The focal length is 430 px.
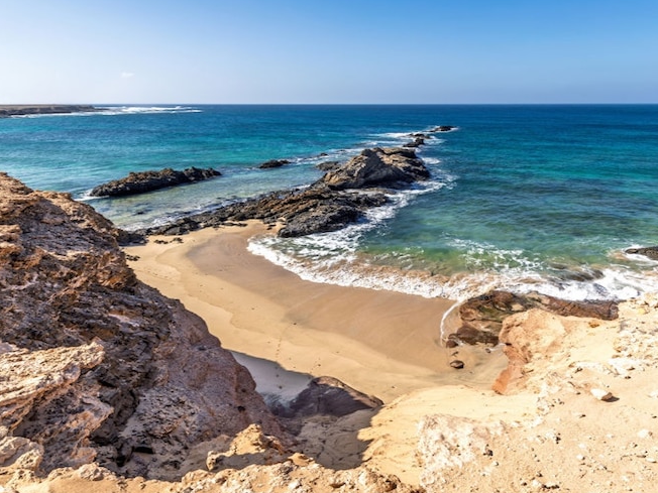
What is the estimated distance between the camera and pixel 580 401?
5820 millimetres

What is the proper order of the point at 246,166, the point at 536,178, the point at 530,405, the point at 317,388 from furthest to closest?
the point at 246,166, the point at 536,178, the point at 317,388, the point at 530,405

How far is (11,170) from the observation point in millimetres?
41488

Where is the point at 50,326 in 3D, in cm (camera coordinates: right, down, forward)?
(-395, 114, 667)

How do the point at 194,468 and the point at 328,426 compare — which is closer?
the point at 194,468

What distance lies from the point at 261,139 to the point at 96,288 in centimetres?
6220

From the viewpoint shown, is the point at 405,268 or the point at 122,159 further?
the point at 122,159

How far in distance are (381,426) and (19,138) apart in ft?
260

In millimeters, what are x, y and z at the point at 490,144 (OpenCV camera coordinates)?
(22552, -14135, 56473)

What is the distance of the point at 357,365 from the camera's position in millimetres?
11085

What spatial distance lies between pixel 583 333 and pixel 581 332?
0.06 meters

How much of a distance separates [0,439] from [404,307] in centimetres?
1083

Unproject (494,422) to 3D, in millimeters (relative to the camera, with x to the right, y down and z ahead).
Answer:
(2243, 2383, 5572)

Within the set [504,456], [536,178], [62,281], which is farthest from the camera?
[536,178]

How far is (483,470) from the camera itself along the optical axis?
4714mm

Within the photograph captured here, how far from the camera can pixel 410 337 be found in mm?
12192

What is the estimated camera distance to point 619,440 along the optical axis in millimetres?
4965

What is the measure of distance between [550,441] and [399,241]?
1530cm

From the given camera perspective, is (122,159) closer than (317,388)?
No

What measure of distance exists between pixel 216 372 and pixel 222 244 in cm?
1397

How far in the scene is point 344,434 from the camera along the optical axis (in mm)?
7214

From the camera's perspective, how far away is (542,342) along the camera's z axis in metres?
8.81

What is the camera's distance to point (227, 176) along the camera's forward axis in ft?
128
